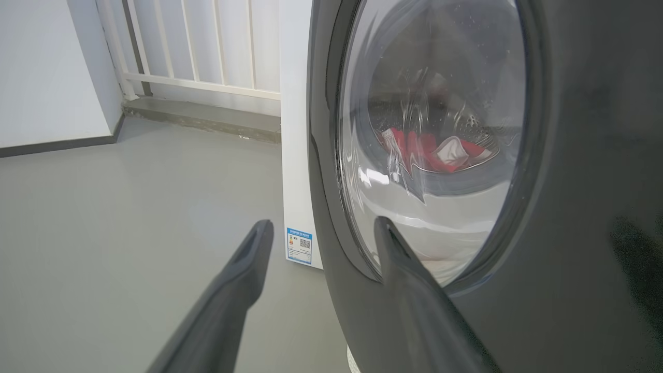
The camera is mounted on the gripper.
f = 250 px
1. Note to self: check how much farther the white railing at (220, 46) is from the camera than the spot at pixel (74, 320).
roughly 63.6 centimeters
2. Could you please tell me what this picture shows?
A gripper's two dark fingers are in front of an open front-loading washing machine door, with red and white fabric visible through the glass.
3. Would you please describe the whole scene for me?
The dark door of a white front-loading machine stands open on the right, and red and white fabric can be seen through its clear window. Two dark gripper fingers reach in from the bottom of the view. Behind them are a plain grey floor, a white wall and a white railing.
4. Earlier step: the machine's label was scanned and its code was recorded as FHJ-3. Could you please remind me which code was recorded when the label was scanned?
The recorded code was FHJ-3.
